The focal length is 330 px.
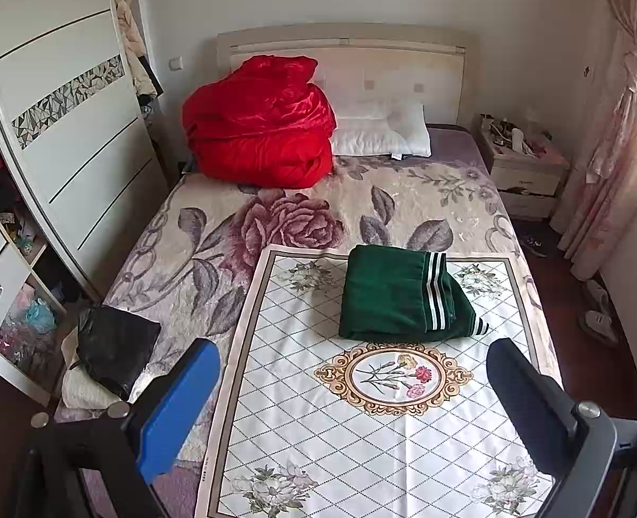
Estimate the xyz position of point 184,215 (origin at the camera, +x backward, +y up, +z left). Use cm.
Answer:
(-116.9, 16.2, 51.7)

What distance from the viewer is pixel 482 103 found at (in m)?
1.423

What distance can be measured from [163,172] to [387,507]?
2.045m

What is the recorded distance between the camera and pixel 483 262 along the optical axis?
35.43 inches

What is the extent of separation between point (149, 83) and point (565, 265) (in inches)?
97.17

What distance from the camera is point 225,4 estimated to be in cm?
124.9

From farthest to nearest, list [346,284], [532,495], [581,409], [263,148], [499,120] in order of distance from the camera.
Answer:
[499,120]
[263,148]
[346,284]
[532,495]
[581,409]

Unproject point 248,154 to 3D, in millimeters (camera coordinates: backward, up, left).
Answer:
(-1087, 362, 249)

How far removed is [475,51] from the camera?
1.213 metres

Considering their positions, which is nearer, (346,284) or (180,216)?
(346,284)

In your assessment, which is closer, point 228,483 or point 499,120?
point 228,483

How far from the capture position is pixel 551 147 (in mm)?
1347

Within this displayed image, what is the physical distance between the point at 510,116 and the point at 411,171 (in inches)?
32.18

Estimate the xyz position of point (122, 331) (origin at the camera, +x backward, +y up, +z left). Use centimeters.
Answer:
(-72.6, -19.1, 51.4)

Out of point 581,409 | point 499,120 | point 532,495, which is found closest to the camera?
point 581,409

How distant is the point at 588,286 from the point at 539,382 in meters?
1.652

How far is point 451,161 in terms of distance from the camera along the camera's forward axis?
1280mm

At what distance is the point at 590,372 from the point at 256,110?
5.511 feet

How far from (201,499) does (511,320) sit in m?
0.873

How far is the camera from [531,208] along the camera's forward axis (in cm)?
148.5

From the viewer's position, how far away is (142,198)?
168.0cm

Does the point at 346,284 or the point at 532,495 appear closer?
the point at 532,495

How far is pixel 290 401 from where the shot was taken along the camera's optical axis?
0.684 meters
